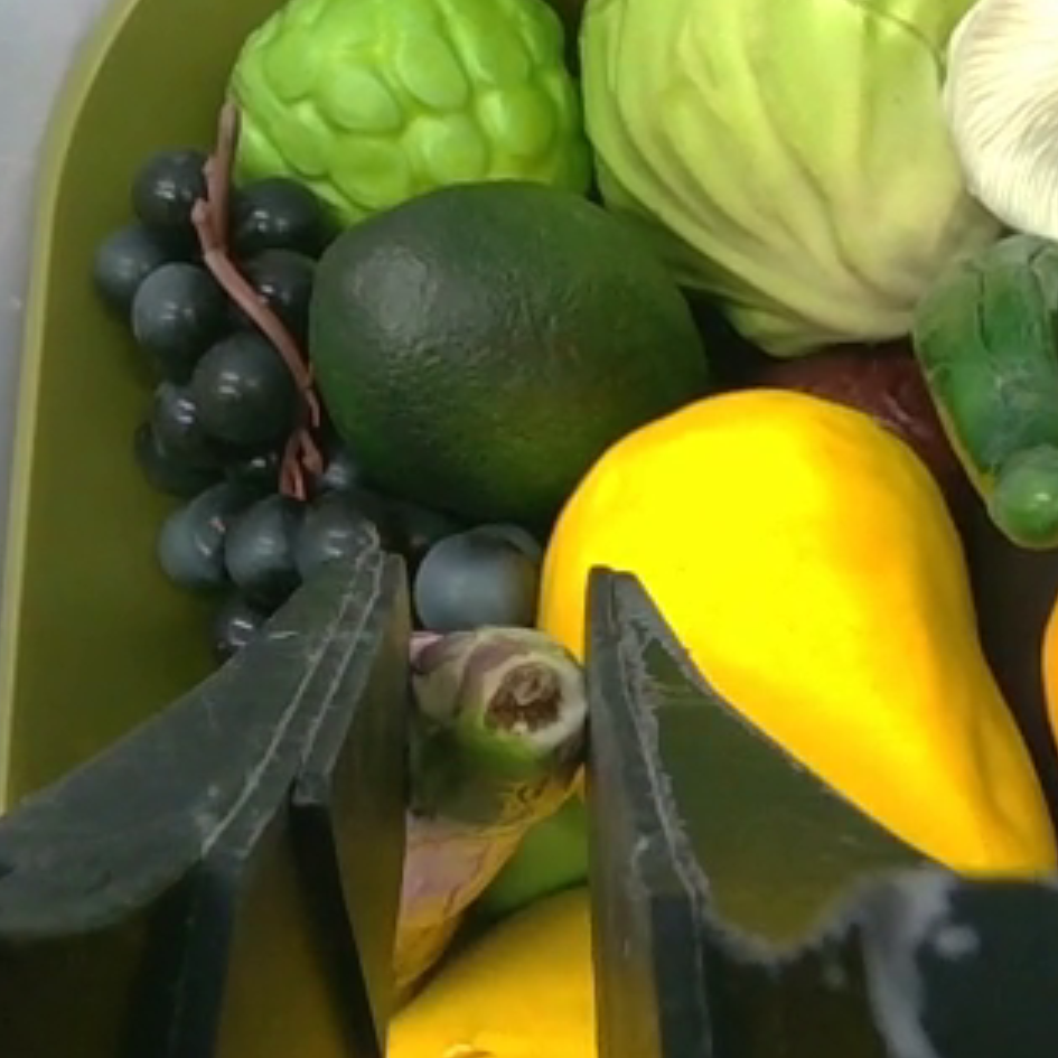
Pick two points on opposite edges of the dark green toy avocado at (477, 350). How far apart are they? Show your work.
True size ≈ 6.1 cm
Edge pixels: (348, 459), (631, 222)
Size in pixels = √((631 − 348)² + (459 − 222)²) = 369 px
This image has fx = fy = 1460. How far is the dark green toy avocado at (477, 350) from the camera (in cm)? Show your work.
Depth = focal length × true size / size in pixels = 1460 × 6.1 / 369 = 24.1 cm
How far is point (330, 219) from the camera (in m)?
0.274
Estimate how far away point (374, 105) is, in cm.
26.7
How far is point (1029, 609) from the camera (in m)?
0.218
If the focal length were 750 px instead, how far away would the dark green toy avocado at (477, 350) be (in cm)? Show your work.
Depth = focal length × true size / size in pixels = 750 × 6.1 / 369 = 12.4 cm
